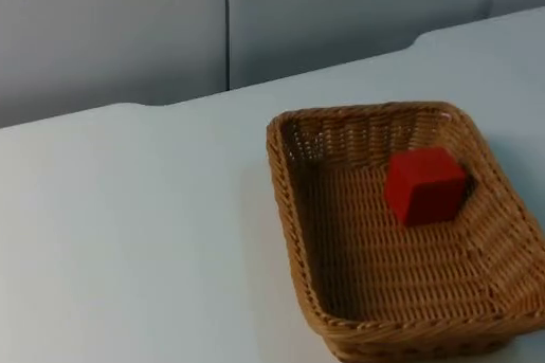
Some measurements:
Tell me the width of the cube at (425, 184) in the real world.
That'd be about 76 millimetres.
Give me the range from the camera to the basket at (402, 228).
The camera is 615 millimetres from the basket at (402, 228).
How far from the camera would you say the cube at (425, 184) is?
586 millimetres or so.
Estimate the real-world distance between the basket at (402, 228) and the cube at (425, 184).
Close to 49 millimetres.
